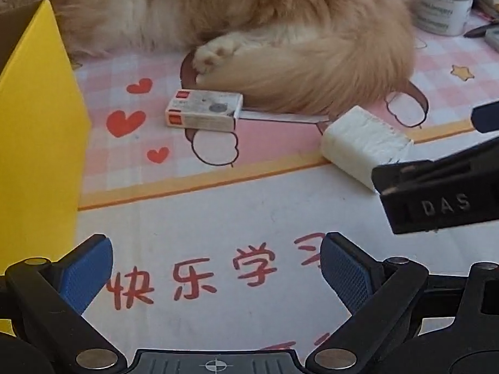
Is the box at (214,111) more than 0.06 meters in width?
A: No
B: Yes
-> A
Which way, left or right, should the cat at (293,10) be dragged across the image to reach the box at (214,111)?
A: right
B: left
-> B
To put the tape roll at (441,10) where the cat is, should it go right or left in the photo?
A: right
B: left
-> B
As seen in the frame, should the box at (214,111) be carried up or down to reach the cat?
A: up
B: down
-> A
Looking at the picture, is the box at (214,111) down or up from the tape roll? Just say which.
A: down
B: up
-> A
